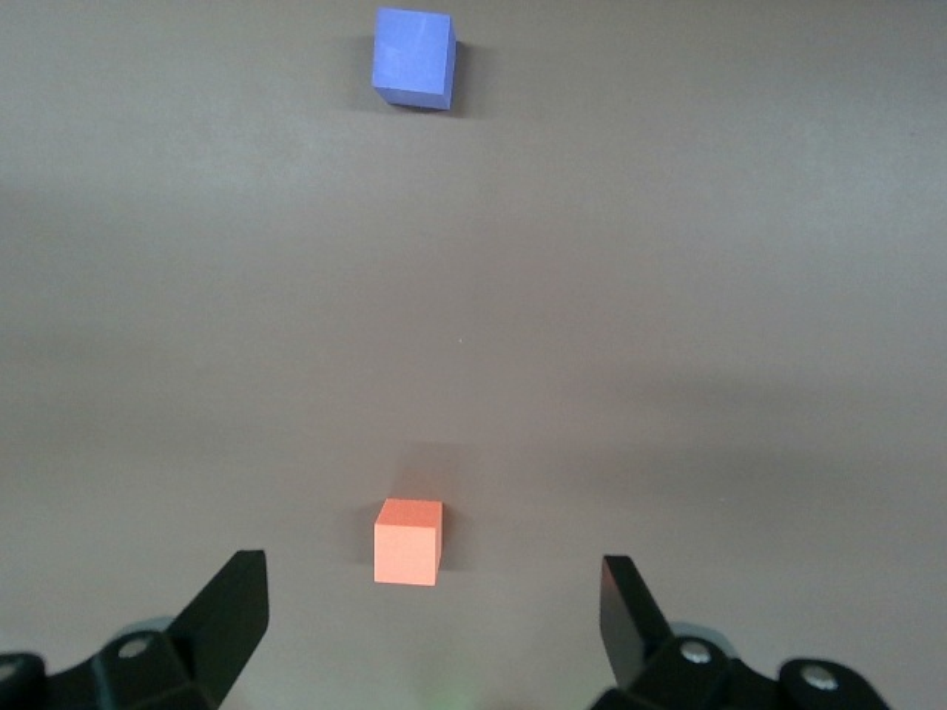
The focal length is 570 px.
(1) Which is safer from a crop that removes the bottom part of the photo, the blue block seen at (416, 43) or the orange block seen at (409, 525)? Answer in JSON.
Solution: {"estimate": "the blue block"}
(2) If y increases upward from the bottom of the image, is the y of the orange block seen at (409, 525) minus the y of the blue block seen at (416, 43) negative or positive? Answer in JSON.
Solution: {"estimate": "negative"}
(3) Which way, left or right, would I slide the gripper in a photo edit to move it toward the orange block seen at (409, 525)? Answer in JSON.
Solution: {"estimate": "left"}
